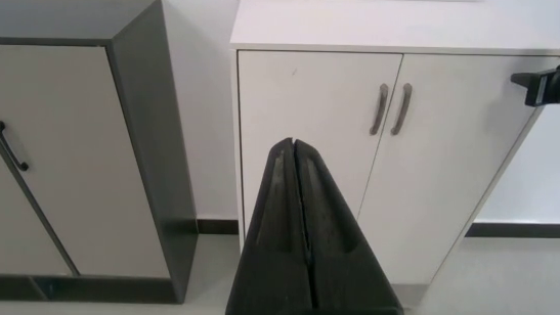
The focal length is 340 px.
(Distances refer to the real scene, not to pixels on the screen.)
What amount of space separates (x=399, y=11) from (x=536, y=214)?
939 millimetres

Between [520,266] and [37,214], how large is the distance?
1.317 m

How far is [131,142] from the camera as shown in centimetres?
56.6

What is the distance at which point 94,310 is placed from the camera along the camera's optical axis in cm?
89.0

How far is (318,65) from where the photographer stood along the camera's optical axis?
19.35 inches

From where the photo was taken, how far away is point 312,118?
54.7 centimetres

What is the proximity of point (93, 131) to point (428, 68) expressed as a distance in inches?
20.79

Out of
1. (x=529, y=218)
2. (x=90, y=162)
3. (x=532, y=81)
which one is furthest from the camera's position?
(x=529, y=218)

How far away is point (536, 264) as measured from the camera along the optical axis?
108.3cm

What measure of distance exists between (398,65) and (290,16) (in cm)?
20.0

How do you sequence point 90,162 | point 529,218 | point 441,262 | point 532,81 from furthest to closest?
point 529,218
point 441,262
point 90,162
point 532,81

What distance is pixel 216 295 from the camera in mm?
951

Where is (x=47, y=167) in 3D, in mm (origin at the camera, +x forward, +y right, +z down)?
(598, -422, 18)

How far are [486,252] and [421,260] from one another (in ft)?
1.481

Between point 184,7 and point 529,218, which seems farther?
point 529,218

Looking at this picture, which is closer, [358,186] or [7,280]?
[358,186]

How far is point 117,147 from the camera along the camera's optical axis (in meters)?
0.570

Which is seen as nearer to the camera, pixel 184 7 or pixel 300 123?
pixel 300 123

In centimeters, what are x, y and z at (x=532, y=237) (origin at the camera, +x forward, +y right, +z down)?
(114.8, 82.5, 26.4)

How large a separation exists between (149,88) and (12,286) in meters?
0.704

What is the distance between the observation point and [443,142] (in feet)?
1.903

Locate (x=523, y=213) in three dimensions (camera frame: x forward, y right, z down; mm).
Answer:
(1148, 794, 183)

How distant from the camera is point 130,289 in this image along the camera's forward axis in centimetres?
87.7
